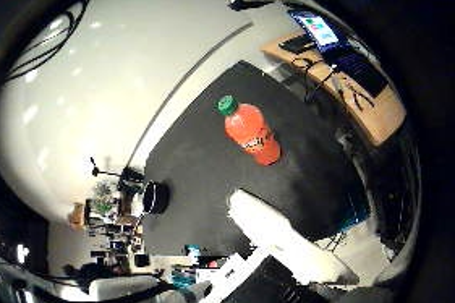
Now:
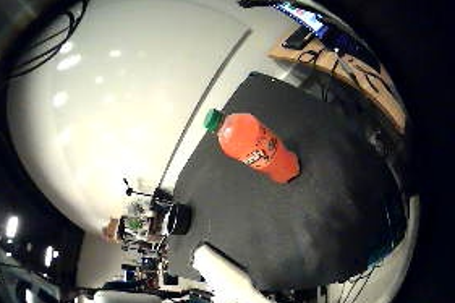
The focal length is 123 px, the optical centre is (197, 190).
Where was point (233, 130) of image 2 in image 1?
[241, 118]
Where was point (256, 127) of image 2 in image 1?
[259, 118]
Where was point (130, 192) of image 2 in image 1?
[96, 172]
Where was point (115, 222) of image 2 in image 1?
[81, 207]
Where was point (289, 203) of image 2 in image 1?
[269, 182]
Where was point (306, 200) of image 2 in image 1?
[284, 180]
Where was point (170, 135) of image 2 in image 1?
[145, 110]
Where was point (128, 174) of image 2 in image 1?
[95, 152]
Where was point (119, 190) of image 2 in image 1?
[83, 171]
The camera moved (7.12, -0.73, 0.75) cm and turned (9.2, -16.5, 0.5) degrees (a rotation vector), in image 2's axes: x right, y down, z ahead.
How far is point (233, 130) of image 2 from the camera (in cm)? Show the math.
Same point in image 1: (241, 118)
Lens distortion: too large to triangulate
Estimated depth: about 15.4 cm
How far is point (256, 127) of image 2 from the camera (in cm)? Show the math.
Same point in image 1: (259, 118)
Lens distortion: too large to triangulate
Estimated depth: about 14.8 cm
